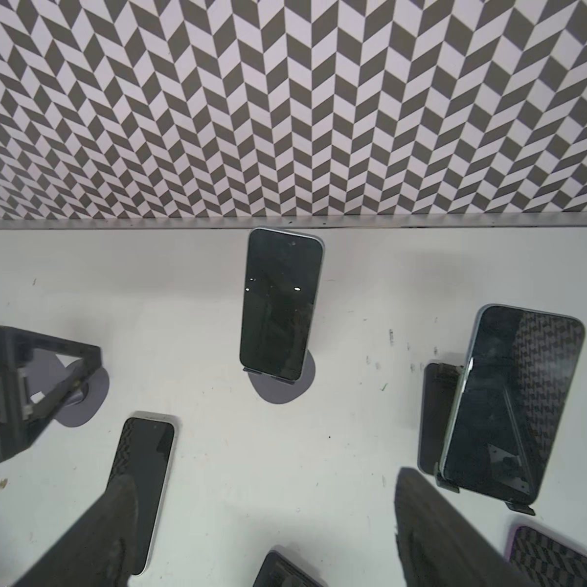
Question: How long is the phone at (284,255) in reality, in centimetres?
Answer: 14.5 centimeters.

Question: nearer the camera? the phone at (284,255) or the grey stand at (278,392)
Answer: The phone.

Question: Would the phone at (284,255) go between two walls 10 centimeters apart? Reply YES or NO.
Answer: YES.

